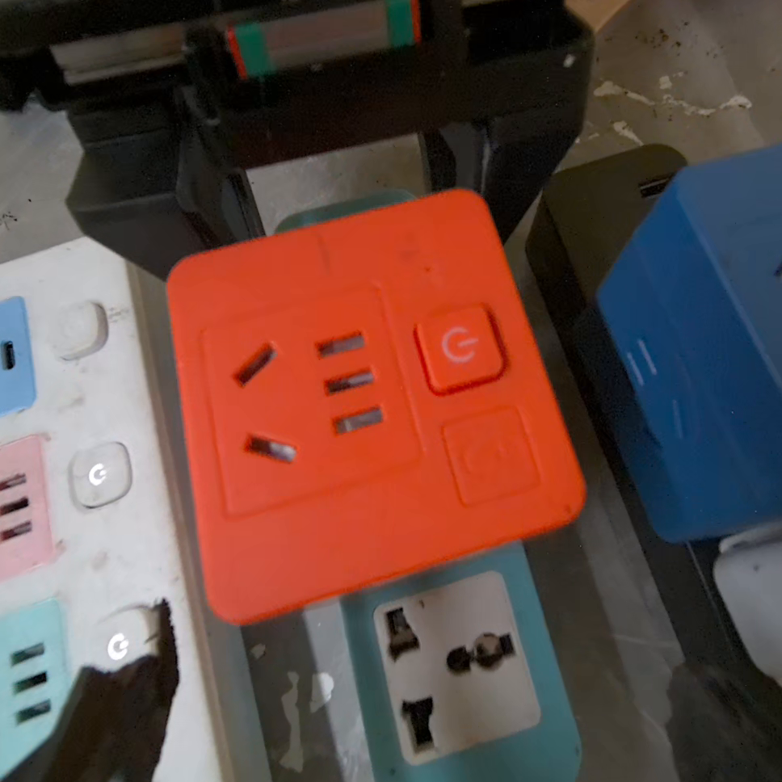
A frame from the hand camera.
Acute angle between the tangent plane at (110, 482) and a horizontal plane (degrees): 1 deg
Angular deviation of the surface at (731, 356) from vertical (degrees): 8 deg
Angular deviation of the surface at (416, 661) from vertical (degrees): 88 deg
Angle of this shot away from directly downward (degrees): 17 deg
